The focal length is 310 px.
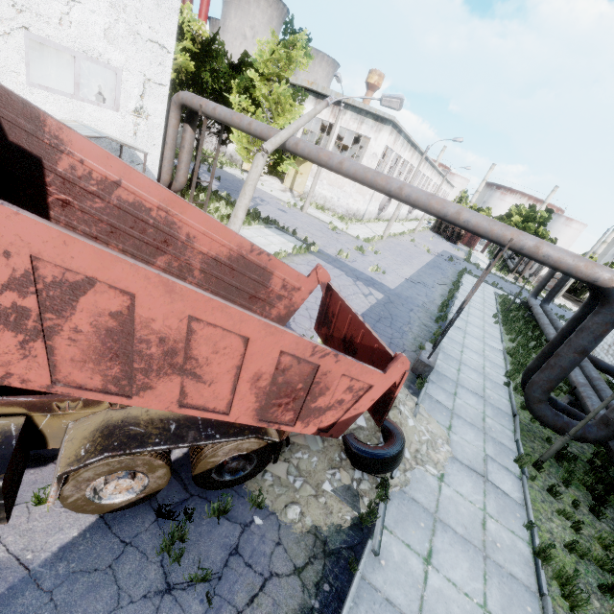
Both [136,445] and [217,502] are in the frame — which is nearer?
[136,445]

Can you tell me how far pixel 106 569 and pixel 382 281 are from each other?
56.1 feet

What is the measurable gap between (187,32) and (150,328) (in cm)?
2007

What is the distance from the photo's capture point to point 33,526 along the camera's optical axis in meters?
3.95

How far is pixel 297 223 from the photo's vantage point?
23812 mm

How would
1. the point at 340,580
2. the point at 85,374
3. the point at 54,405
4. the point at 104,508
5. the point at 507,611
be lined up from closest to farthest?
the point at 85,374, the point at 54,405, the point at 104,508, the point at 340,580, the point at 507,611

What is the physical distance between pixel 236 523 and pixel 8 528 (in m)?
2.88

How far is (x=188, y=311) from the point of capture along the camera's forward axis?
2.77m

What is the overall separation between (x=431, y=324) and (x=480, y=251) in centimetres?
4839

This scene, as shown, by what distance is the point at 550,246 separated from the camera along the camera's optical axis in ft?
26.8

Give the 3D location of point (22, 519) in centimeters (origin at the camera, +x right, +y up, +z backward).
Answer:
(-368, -275, -397)

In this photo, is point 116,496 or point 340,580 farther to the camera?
point 340,580

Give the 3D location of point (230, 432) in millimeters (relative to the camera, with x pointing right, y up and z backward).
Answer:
(-1099, -1803, -4422)

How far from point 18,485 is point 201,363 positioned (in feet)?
9.35

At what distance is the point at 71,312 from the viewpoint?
241 centimetres

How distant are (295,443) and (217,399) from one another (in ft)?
10.5

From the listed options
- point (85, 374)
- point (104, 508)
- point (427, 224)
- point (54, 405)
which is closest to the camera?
point (85, 374)

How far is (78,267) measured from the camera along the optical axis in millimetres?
2223

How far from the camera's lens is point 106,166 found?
14.4ft

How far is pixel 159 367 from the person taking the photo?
2994 mm

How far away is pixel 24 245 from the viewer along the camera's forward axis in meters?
2.03

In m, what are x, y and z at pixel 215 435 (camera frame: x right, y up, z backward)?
(-1.28, -1.79, -4.30)

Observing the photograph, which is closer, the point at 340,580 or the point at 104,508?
the point at 104,508
